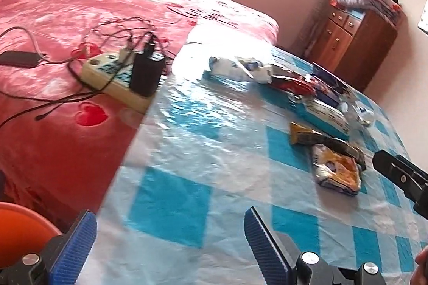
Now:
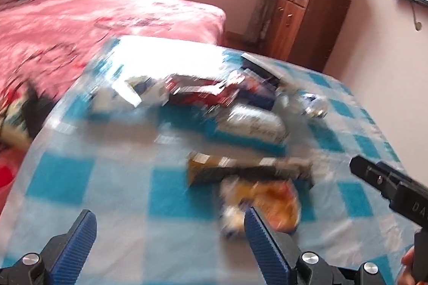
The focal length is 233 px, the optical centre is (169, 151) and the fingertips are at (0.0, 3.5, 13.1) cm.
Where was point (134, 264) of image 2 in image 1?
[265, 190]
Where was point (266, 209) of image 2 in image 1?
[342, 173]
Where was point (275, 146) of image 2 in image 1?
[343, 134]
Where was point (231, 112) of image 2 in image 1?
[315, 101]
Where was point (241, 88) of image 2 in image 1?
[317, 88]
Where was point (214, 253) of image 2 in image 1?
[313, 193]
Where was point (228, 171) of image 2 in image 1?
[318, 140]
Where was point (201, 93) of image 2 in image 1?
[296, 81]
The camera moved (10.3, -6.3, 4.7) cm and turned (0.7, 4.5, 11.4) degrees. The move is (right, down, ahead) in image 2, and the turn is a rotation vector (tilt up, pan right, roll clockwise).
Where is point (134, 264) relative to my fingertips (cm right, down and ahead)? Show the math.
Match in image 1: (265, 190)
Lens distortion: too large to triangulate
Estimated depth ≈ 15.7 cm
Right of the camera ≈ -2.6 cm
Down from the camera ≈ 8.4 cm
Offset = (right, down, depth) − fingertips = (-2.6, 8.4, 15.7) − (0.0, 3.5, 13.1) = (-2.6, 4.9, 2.6) cm
Would the fingertips close on that exact spot? no
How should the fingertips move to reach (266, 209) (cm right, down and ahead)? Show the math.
Match in image 1: (342, 173)
Lens distortion: too large to triangulate
Estimated depth ≈ 18.7 cm
Right of the camera ≈ 8.5 cm
Down from the camera ≈ 5.2 cm
Offset = (right, down, depth) − fingertips = (8.5, 5.2, 18.7) − (0.0, 3.5, 13.1) = (8.5, 1.7, 5.6) cm
Would the fingertips close on that exact spot? no
